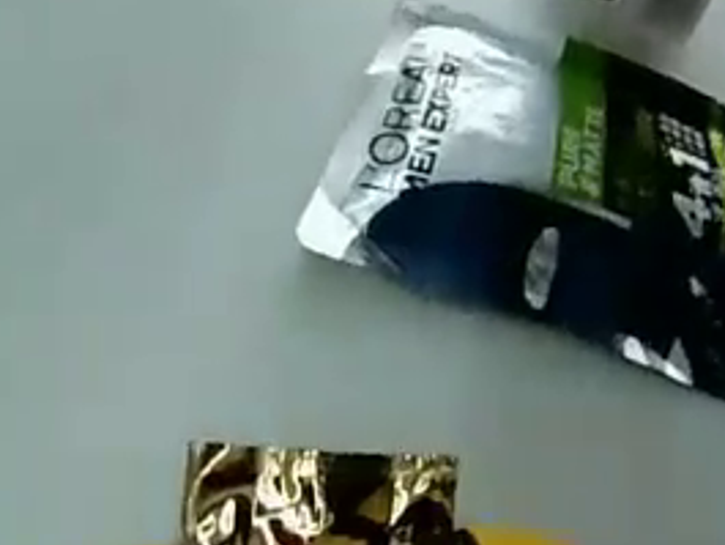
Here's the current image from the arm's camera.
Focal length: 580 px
closer: the spot at 53,171 or the crumpled gold foil sachet @ 324,529:
the crumpled gold foil sachet @ 324,529
camera range to the spot at 9,475:
12 cm
measured depth of the spot at 357,154:
17 cm
the spot at 140,209 camera distance:
16 cm
range to the spot at 47,179:
16 cm
